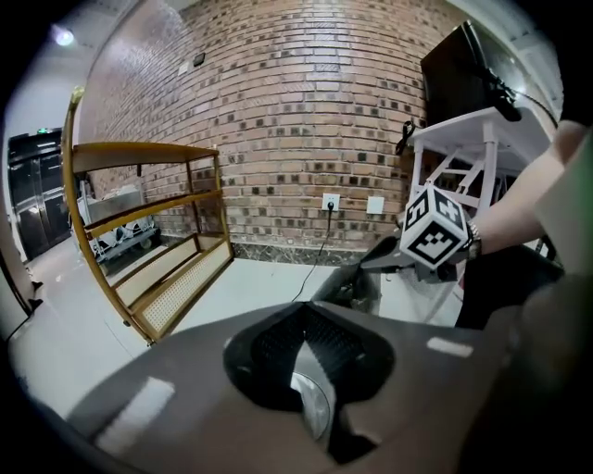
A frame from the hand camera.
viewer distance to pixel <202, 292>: 58.9 cm
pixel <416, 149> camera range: 44.2 cm
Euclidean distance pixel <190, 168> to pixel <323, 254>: 101.0 cm
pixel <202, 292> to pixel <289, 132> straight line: 90.2 cm
